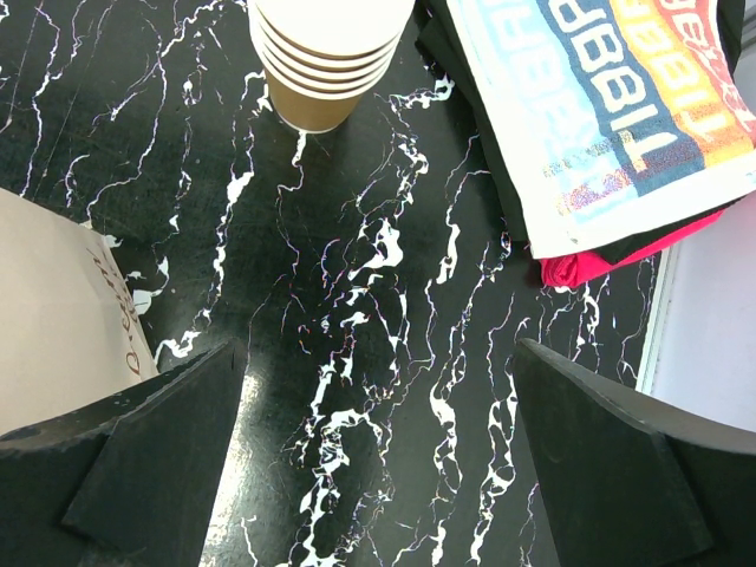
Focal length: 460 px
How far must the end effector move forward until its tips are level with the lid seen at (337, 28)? 0.17 m
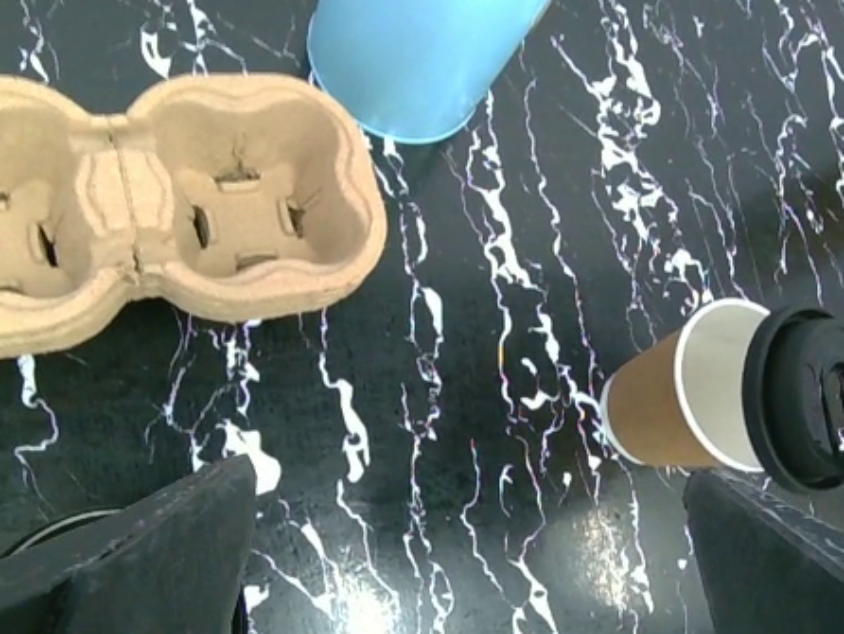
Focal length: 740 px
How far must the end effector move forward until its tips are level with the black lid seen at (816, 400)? 0.12 m
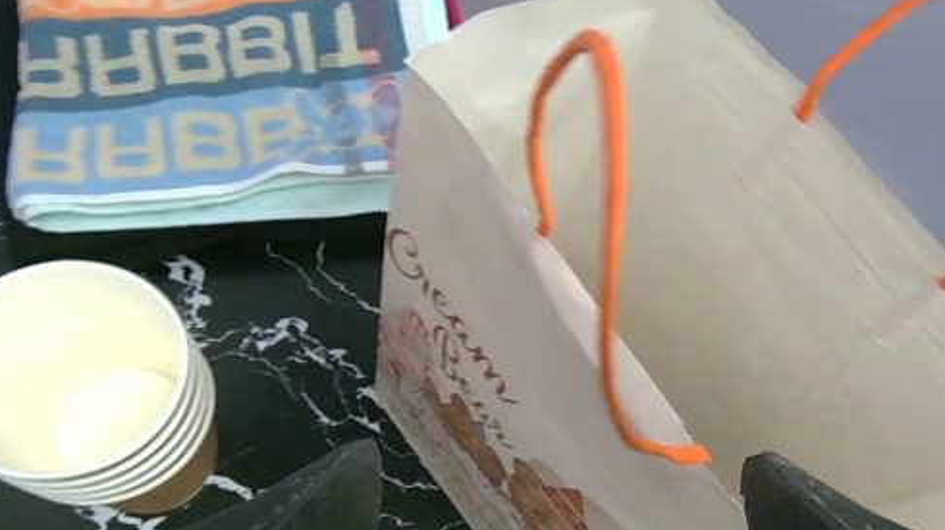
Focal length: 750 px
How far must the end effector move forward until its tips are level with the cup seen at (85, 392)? 0.14 m
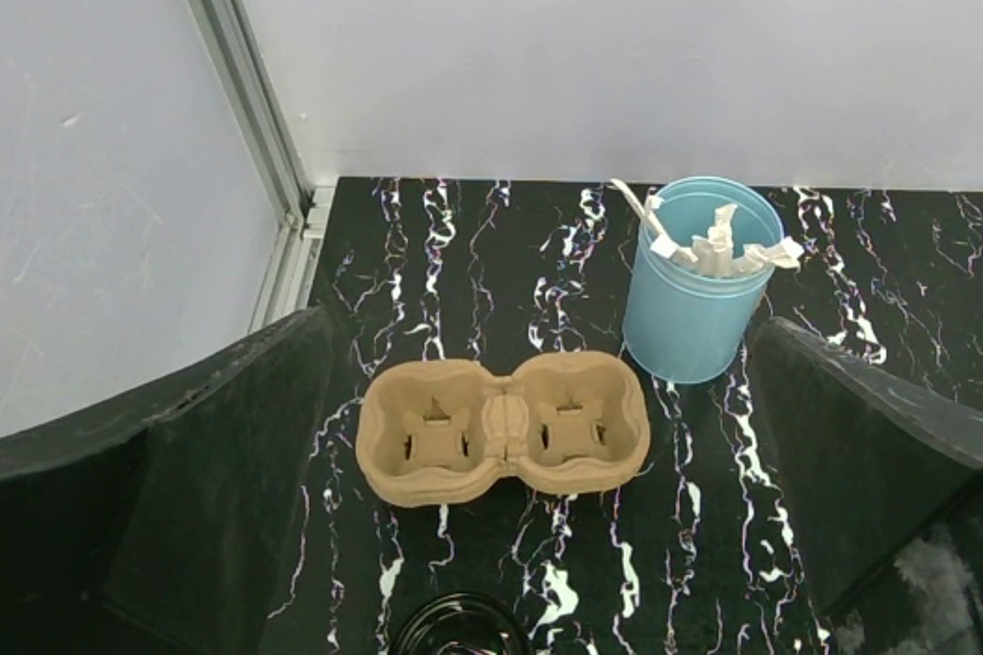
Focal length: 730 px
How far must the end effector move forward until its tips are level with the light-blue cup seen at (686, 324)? 0.24 m
